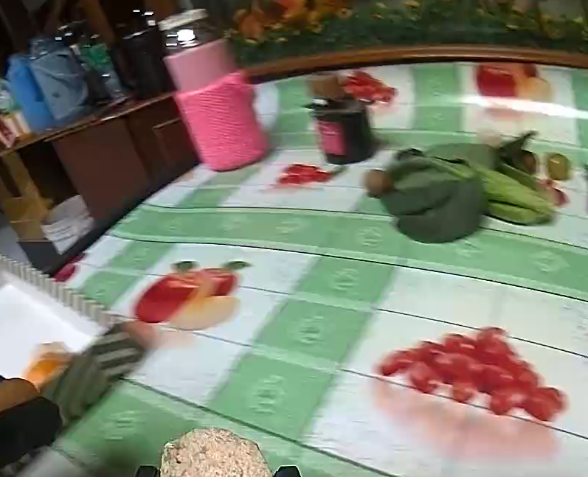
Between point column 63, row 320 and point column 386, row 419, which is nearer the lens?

point column 386, row 419

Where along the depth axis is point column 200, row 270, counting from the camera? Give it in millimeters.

338 millimetres

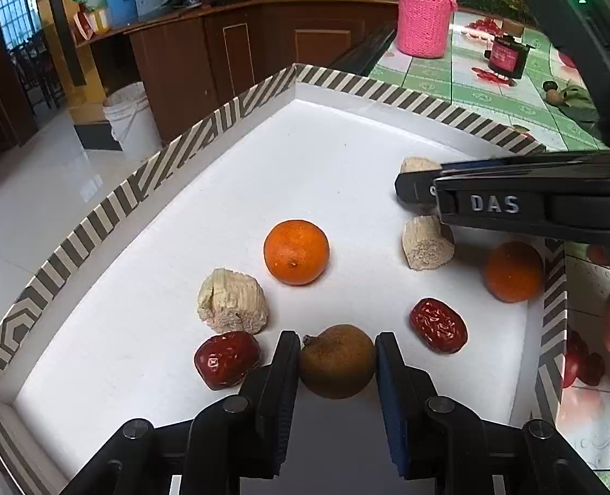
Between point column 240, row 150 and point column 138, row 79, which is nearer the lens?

point column 240, row 150

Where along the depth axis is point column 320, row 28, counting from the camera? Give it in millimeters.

1126 millimetres

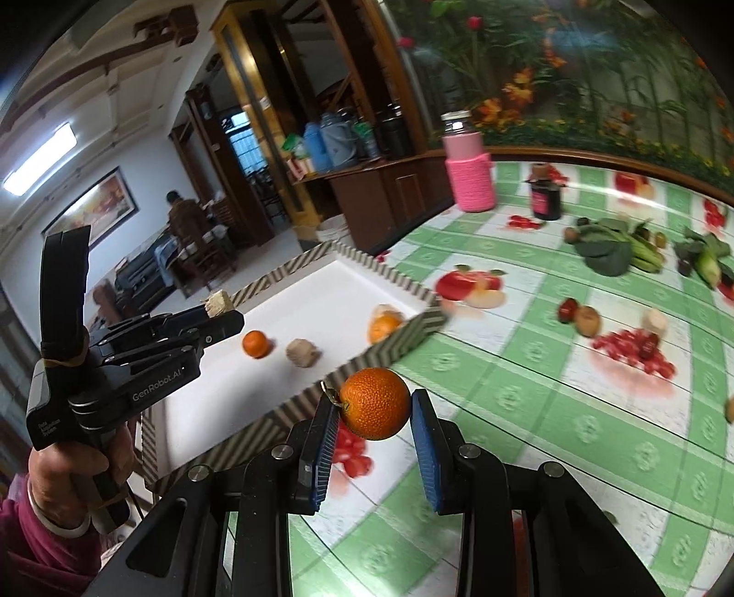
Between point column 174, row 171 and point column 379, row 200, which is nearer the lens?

point column 379, row 200

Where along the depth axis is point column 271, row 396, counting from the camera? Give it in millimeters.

257 millimetres

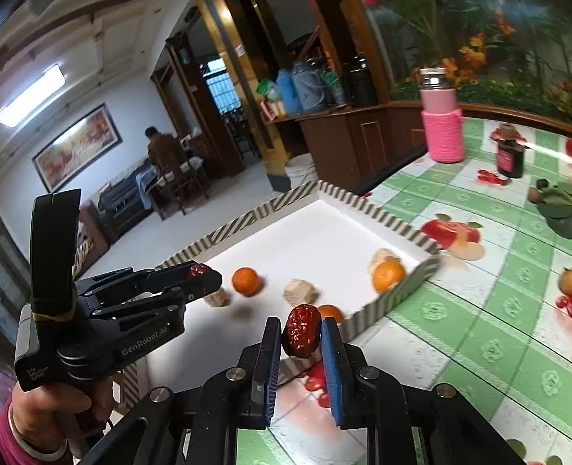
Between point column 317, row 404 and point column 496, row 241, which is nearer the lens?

point column 317, row 404

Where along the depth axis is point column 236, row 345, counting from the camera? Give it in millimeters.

224 millimetres

